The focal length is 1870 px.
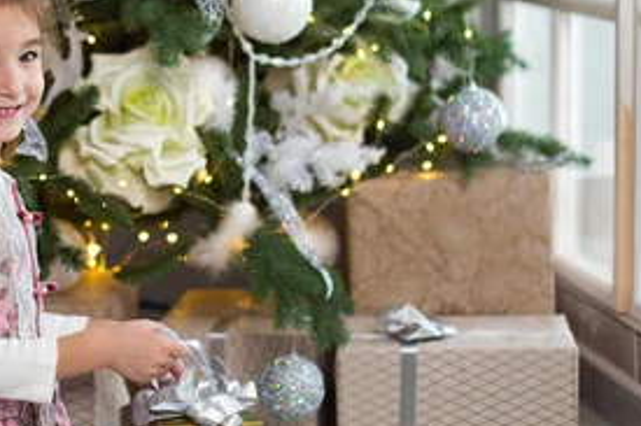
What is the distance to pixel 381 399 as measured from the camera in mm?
3247

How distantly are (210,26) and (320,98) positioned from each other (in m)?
0.31

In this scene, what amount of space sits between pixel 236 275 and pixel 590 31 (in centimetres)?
98

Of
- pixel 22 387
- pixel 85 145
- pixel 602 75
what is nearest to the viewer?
pixel 22 387

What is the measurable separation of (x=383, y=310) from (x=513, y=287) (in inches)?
9.7

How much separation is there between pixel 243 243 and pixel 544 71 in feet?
3.23

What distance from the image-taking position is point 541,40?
3.94 metres

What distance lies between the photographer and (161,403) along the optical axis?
2.83 metres

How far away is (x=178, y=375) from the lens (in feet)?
9.06

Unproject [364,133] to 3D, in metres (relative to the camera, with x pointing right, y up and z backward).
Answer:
(0.09, 0.15, -3.62)

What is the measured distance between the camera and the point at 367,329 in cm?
335

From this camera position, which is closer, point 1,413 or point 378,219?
point 1,413

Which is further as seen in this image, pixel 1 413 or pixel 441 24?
pixel 441 24

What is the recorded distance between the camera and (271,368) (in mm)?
3114

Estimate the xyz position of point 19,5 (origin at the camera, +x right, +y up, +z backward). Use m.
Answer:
(-0.43, 0.30, -2.65)

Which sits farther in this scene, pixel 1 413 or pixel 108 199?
pixel 108 199

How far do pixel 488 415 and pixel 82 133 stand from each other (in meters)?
0.85

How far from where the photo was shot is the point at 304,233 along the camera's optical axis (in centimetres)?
328

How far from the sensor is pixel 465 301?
349 centimetres

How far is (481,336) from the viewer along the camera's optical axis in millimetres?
3294

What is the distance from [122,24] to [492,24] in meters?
1.14

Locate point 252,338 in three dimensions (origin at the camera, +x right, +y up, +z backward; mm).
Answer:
(-120, -223, -3316)

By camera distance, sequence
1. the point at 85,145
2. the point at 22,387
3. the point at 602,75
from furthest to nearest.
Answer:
the point at 602,75 → the point at 85,145 → the point at 22,387
